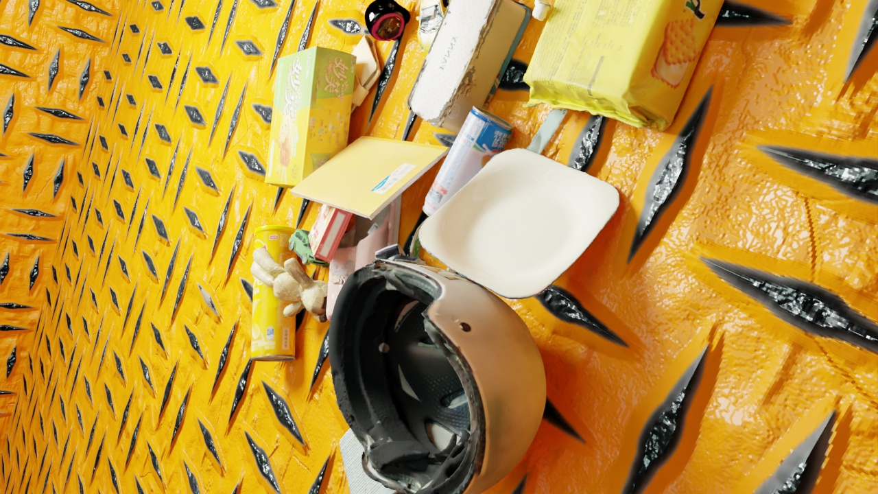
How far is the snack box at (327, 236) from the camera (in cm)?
88.9
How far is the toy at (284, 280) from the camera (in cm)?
94.2
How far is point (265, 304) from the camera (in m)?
0.975
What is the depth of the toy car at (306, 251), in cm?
97.5
